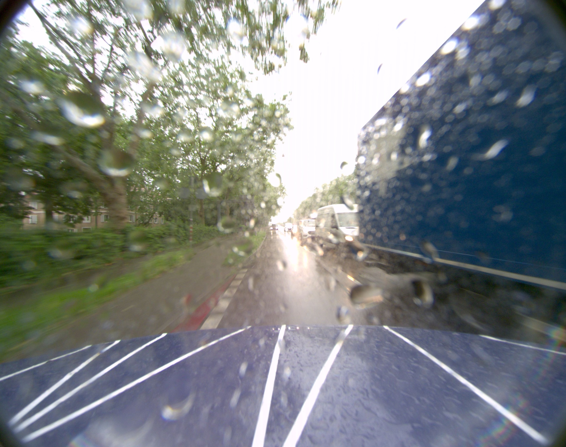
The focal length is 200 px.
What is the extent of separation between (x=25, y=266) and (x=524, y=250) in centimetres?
932

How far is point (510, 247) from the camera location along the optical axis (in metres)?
1.91

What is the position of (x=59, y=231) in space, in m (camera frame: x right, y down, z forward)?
(-6.84, 0.19, 6.06)

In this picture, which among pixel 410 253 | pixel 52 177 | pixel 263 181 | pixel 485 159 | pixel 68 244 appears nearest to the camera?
pixel 485 159

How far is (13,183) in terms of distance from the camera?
1465 centimetres

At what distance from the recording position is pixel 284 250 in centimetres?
1250

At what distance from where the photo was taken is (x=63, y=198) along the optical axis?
19.5m

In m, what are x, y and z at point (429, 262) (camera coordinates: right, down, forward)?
(2.12, 0.53, 2.90)

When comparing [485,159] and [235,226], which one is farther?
[235,226]

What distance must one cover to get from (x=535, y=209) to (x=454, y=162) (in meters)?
0.98

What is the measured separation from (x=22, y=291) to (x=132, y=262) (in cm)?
332

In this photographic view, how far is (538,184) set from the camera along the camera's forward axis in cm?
170

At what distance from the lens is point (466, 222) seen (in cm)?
234

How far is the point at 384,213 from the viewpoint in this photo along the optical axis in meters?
3.99

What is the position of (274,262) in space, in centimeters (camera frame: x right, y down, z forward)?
(-42, 163, 877)

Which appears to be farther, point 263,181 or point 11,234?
point 263,181

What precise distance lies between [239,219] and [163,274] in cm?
2816

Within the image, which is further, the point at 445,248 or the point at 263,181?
the point at 263,181

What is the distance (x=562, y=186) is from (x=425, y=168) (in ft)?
4.79

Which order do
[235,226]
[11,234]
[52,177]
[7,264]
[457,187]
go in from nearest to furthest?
[457,187] < [7,264] < [11,234] < [52,177] < [235,226]

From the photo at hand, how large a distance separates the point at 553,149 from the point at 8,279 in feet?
31.8

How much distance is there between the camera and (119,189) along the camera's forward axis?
8.65 m

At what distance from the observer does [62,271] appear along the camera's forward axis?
623cm
